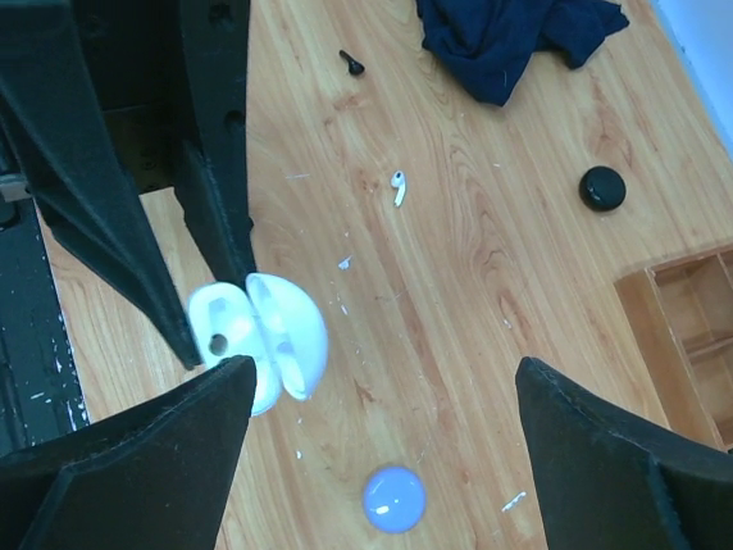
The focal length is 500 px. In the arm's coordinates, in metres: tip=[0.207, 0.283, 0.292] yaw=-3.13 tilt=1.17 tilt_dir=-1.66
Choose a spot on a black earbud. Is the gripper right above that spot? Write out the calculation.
Black earbud: pixel (349, 60)
Spot straight below the gripper: (317, 422)
Offset right in the image ≈ 0.010 m
Offset up in the image ≈ 0.349 m
Image right, in the arm's axes = (cos(yaw), sin(yaw)) = (cos(-3.13), sin(-3.13)) = (-1.000, -0.012)
Image up, in the arm's axes = (-sin(yaw), cos(yaw)) = (0.012, -1.000)
Move = offset right × image right + offset up × image up = 0.010 × (-1.000, -0.012) + 0.349 × (0.012, -1.000) = (-0.006, -0.349) m
Goal = tip + move = (0.207, 0.283) + (-0.006, -0.349) = (0.201, -0.066) m
Length of the move = √((-0.006)² + (-0.349)²) = 0.349 m
Lined up (within 0.02 m)? 0.349 ≥ 0.02, so no
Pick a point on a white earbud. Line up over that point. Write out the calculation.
White earbud: pixel (400, 186)
Spot straight below the gripper: (317, 422)
Offset right in the image ≈ 0.065 m
Offset up in the image ≈ 0.219 m
Image right, in the arm's axes = (cos(yaw), sin(yaw)) = (cos(-3.13), sin(-3.13)) = (-1.000, -0.012)
Image up, in the arm's axes = (-sin(yaw), cos(yaw)) = (0.012, -1.000)
Move = offset right × image right + offset up × image up = 0.065 × (-1.000, -0.012) + 0.219 × (0.012, -1.000) = (-0.062, -0.220) m
Goal = tip + move = (0.207, 0.283) + (-0.062, -0.220) = (0.145, 0.063) m
Length of the move = √((-0.062)² + (-0.220)²) = 0.229 m
Lined up to begin with (within 0.02 m)? 0.229 ≥ 0.02, so no
